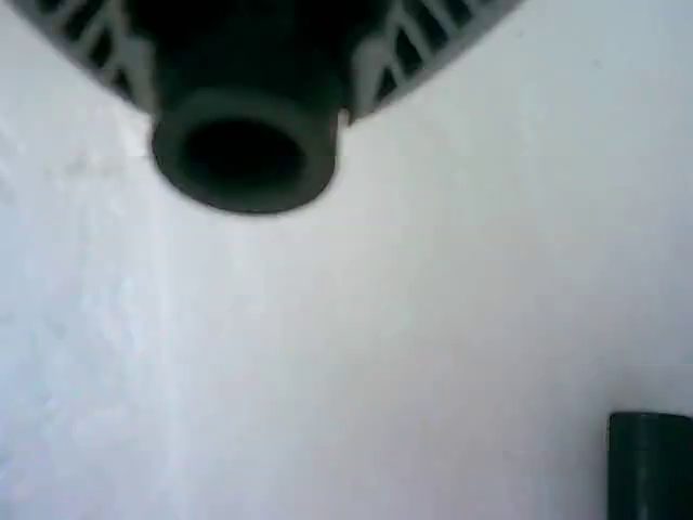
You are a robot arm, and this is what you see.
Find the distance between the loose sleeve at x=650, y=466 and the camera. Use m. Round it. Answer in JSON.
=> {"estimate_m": 0.20}
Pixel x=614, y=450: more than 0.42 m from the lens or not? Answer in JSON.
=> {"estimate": false}
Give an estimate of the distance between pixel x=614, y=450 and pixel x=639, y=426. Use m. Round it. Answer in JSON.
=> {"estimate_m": 0.02}
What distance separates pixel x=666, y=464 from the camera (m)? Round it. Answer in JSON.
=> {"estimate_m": 0.20}
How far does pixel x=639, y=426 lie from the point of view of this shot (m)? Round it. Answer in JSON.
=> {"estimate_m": 0.20}
